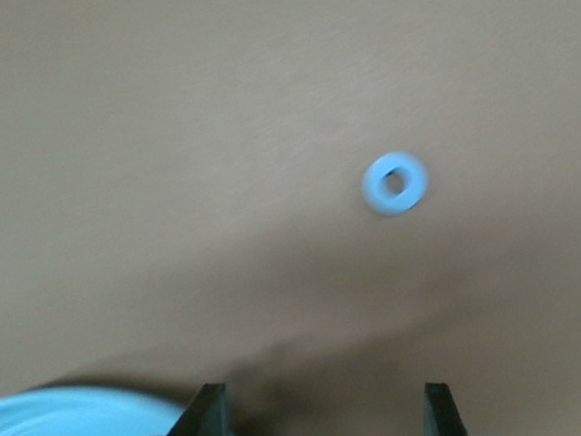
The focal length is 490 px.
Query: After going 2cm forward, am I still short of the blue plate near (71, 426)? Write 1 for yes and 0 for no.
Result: 1
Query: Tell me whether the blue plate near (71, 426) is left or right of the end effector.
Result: left
